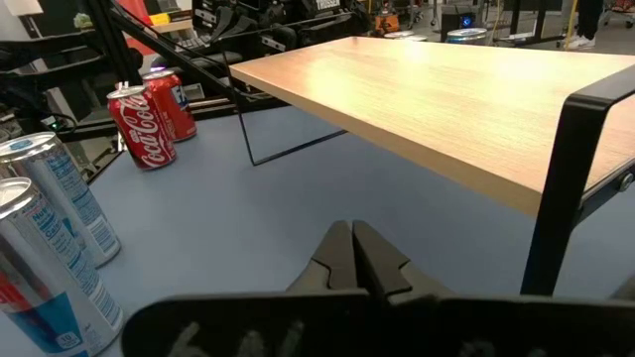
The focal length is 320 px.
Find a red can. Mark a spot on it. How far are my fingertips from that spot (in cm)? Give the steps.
Where the fingertips would meet: pixel (351, 235), depth ≈ 10.9 cm
Red can: pixel (133, 108), depth ≈ 48.7 cm
Forward = object depth - fingertip depth = 48.7 - 10.9 = 37.8 cm
Right of the fingertips ≈ -29.7 cm
Down from the fingertips ≈ -12.9 cm
Distance = √(forward² + right² + down²) = √(37.8² + (-29.7)² + (-12.9)²) = 49.8 cm
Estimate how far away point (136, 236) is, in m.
0.39
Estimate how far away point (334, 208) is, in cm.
38.3
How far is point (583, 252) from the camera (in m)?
0.29
